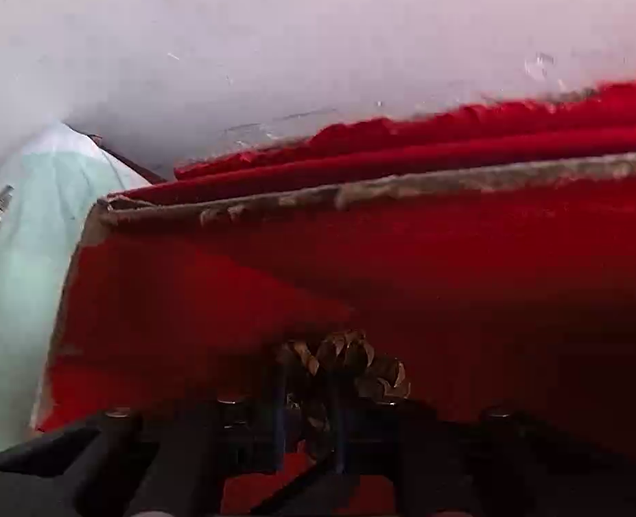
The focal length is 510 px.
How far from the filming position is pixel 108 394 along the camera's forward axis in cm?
16.5

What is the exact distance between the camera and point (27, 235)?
0.954ft

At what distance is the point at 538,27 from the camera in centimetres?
16.9

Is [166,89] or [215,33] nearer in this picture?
[215,33]

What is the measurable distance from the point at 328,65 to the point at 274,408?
17.3 centimetres

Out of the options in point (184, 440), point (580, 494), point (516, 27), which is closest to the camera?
point (580, 494)

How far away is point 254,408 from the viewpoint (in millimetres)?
101

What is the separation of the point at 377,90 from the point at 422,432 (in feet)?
0.609

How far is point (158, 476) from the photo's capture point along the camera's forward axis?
0.218 ft

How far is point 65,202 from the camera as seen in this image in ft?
0.979

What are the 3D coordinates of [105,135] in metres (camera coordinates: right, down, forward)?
(-0.152, -0.088, 0.334)

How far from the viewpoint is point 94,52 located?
244 millimetres

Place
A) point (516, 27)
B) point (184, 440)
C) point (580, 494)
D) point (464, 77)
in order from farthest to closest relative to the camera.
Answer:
point (464, 77) → point (516, 27) → point (184, 440) → point (580, 494)

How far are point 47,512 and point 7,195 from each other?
15.41 inches

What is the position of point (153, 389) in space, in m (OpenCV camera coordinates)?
(-0.063, 0.050, 0.182)

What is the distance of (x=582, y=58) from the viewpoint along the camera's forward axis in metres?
0.173

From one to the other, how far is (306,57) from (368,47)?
3.1 centimetres

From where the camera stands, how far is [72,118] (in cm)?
31.8

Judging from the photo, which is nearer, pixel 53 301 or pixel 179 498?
pixel 179 498

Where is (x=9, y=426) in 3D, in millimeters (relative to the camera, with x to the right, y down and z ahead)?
(-190, 104, 258)

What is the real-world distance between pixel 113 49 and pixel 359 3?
0.137 meters

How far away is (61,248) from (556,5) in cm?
30.0

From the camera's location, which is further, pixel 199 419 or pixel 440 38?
pixel 440 38
